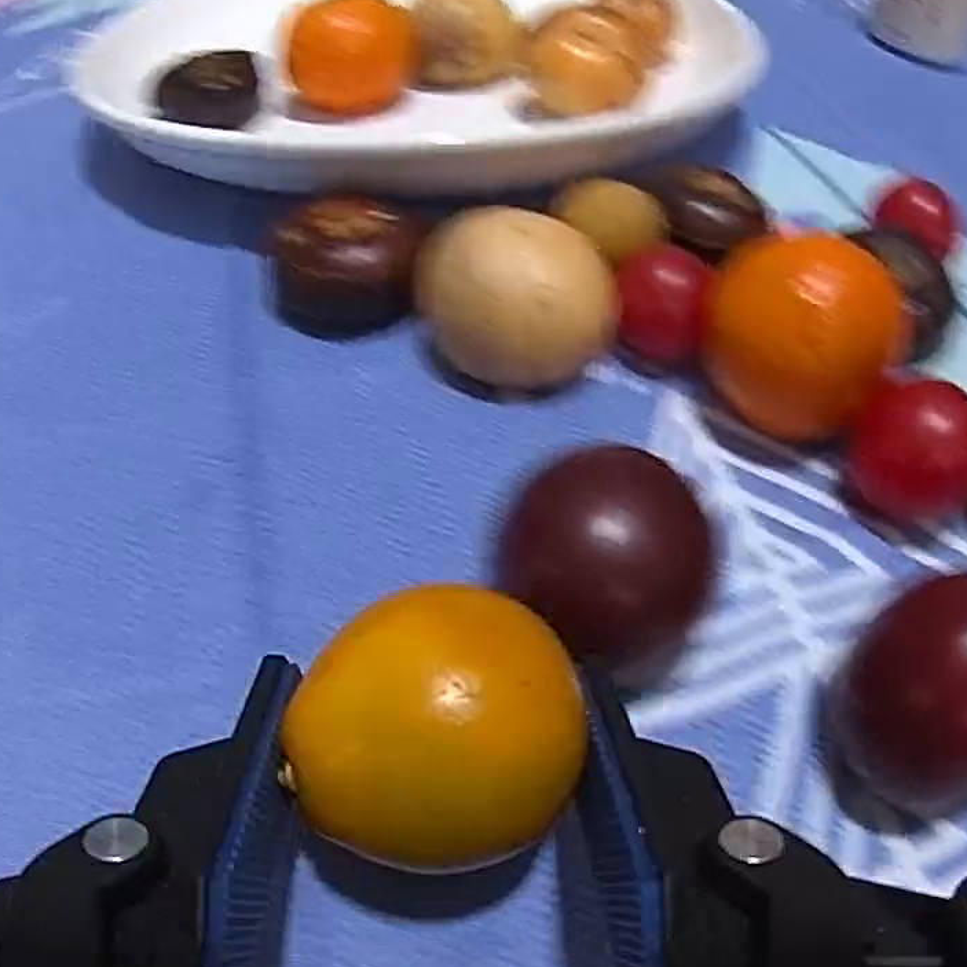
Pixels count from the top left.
the depth move for the white plate at (417, 63) to reach the yellow-orange fruit at (433, 726), relative to the camera, is closer
Pushing the orange at (351, 50) to the yellow-orange fruit at (433, 726) moves it, in depth from the camera, closer
